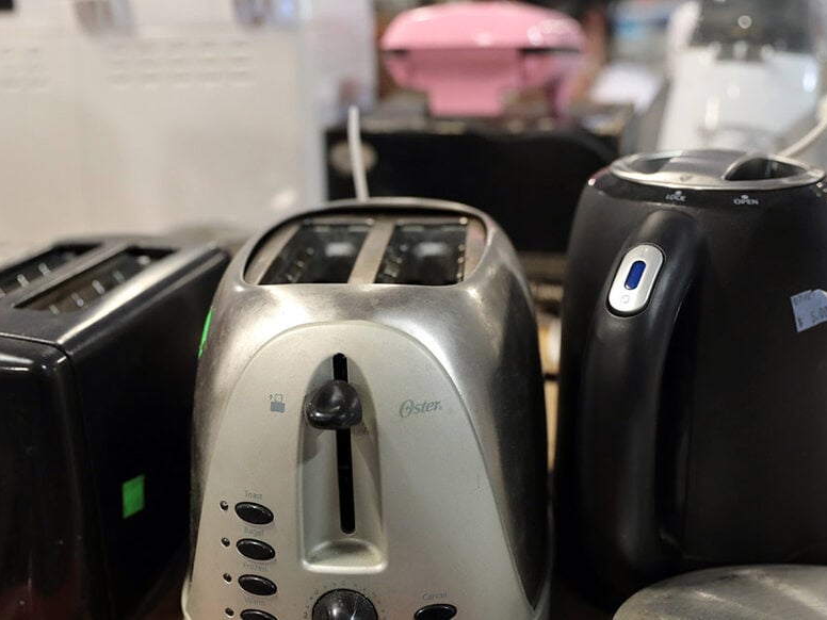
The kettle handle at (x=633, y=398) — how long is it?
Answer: approx. 19.0 cm
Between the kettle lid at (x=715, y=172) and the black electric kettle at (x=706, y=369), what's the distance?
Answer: approx. 11.2 cm
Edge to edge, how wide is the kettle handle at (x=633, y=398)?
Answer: approx. 3.9 cm
